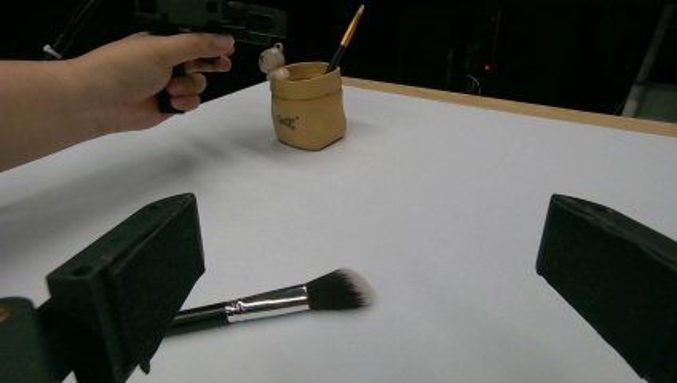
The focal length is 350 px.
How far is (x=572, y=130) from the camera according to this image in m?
0.349

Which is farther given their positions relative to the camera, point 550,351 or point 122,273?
point 550,351

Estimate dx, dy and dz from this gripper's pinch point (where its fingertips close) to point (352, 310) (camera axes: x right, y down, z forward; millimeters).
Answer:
(-1, 60, 82)

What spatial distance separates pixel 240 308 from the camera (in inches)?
7.61

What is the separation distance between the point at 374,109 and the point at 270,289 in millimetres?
310

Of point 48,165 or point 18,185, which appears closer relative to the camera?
point 18,185

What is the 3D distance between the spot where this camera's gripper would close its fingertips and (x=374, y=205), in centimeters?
16.7

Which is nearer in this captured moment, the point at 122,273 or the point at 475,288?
the point at 122,273

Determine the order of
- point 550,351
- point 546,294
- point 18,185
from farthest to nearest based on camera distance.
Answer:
point 18,185, point 546,294, point 550,351

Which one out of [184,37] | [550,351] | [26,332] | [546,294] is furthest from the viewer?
[184,37]

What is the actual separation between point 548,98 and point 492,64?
41.9 centimetres

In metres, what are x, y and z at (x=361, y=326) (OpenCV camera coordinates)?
(0.013, 0.072, 0.185)

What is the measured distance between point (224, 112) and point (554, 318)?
47.0 cm

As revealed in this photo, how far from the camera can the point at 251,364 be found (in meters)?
0.174

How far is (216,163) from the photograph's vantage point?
1.220 feet

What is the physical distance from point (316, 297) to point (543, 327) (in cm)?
11.6

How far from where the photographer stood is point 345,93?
0.527 meters

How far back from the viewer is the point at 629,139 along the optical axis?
320mm

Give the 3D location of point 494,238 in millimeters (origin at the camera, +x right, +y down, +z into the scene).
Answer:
(104, 31, 230)

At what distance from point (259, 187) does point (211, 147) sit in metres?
0.125

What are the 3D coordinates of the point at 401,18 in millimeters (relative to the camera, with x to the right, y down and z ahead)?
(238, -647, 1292)

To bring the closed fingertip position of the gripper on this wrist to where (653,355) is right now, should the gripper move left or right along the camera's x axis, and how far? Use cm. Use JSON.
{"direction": "right", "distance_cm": 5.0}

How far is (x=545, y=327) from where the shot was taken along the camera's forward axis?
172mm

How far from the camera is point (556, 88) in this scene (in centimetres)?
143.1

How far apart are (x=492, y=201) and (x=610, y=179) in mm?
98

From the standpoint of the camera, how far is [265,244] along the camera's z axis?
25.1cm

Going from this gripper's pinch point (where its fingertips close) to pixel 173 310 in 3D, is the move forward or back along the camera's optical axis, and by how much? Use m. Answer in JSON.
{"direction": "back", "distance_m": 0.038}
